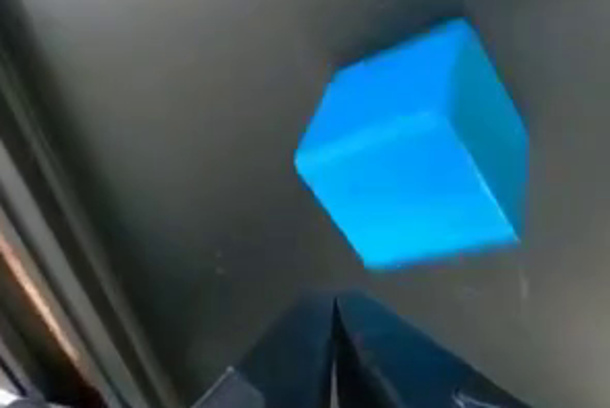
I'd like to know the width of the blue block. No need to be exact.
=> 40 millimeters
